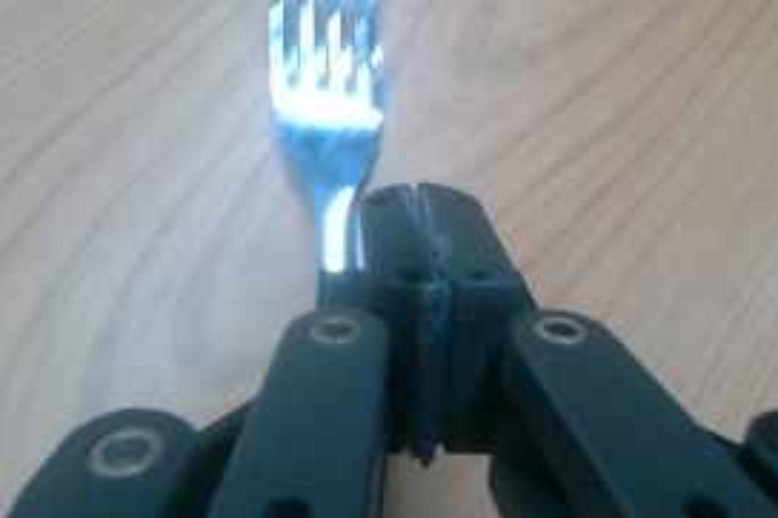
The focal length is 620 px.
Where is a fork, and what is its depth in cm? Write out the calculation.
Position in the image: (327, 95)
Edge pixels: (278, 127), (378, 127)
Size in pixels = 378 - 278 = 100 px
Physical size ≈ 2.2 cm
Distance from the camera = focal length × physical size / size in pixels = 620 × 2.2 / 100 = 13.6 cm
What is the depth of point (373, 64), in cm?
14.1
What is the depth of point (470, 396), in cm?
8.9
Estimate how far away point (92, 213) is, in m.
0.128
